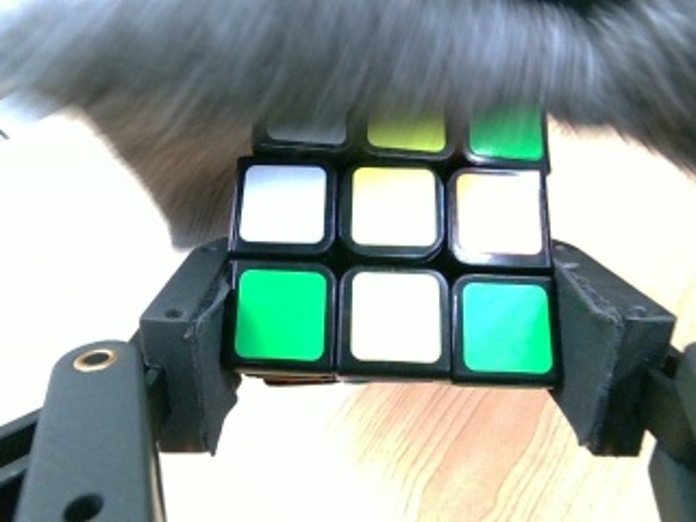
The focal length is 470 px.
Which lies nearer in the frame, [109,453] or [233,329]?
[109,453]

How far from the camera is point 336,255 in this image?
0.303ft

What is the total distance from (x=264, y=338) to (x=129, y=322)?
0.193m

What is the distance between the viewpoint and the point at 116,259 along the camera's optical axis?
28.4cm

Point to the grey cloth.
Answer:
[340, 55]

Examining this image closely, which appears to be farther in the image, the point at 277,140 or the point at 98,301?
the point at 98,301

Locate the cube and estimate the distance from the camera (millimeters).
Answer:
[394,262], 91 millimeters

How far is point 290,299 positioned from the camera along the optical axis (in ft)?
0.287

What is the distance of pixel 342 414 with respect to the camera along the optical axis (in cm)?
19.7

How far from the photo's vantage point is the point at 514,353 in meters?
0.085

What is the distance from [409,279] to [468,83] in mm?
38

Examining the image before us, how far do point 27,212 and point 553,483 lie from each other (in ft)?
1.203

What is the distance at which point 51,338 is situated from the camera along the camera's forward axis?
0.820 ft

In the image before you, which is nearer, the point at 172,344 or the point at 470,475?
the point at 172,344

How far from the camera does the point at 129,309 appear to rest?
255 mm

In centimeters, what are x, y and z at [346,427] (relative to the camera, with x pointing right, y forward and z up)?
(-0.1, 19.3, -6.8)

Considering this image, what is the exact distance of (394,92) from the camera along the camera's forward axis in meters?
0.089

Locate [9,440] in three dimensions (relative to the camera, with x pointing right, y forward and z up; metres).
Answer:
(-0.048, 0.065, -0.026)

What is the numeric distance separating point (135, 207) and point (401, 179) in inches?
10.70
